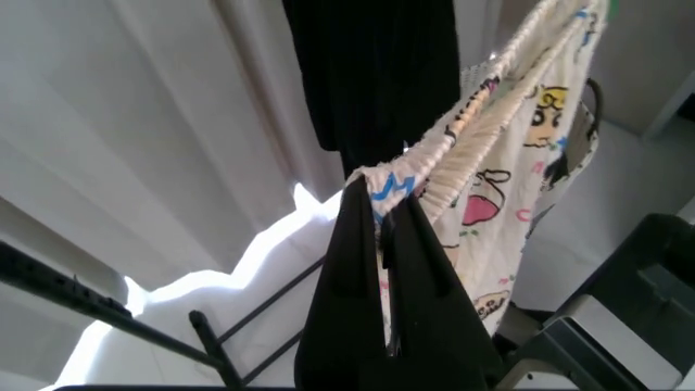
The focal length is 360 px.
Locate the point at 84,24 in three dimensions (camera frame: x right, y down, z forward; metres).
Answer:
(-0.416, -0.279, 0.557)

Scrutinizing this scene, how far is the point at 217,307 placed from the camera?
107.3 centimetres

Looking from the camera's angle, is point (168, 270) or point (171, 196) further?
point (168, 270)

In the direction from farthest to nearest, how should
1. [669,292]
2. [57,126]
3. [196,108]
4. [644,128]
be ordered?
[644,128]
[196,108]
[57,126]
[669,292]

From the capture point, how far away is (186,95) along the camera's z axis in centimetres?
74.4

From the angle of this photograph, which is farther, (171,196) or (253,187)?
(253,187)

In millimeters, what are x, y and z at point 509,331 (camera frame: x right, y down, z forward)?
(348, 281, 729)

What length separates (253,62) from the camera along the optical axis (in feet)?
2.719

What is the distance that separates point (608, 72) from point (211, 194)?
145.1 cm

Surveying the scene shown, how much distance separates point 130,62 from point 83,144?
0.185 meters

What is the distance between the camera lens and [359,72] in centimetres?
55.4

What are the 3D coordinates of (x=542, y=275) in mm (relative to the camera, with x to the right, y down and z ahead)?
(592, 231, 1038)

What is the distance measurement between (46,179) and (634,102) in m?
1.778

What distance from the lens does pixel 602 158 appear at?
1270 millimetres

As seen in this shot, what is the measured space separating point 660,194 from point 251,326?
140.3 cm

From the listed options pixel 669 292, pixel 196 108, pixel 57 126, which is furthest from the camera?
pixel 196 108

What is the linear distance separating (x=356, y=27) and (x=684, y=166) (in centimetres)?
139.2

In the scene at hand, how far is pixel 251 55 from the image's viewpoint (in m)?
0.813

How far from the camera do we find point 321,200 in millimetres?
1250

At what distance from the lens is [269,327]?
3.404 ft

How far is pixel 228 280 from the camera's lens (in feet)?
3.657

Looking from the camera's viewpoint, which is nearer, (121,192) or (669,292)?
(669,292)

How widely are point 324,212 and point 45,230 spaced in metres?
0.747
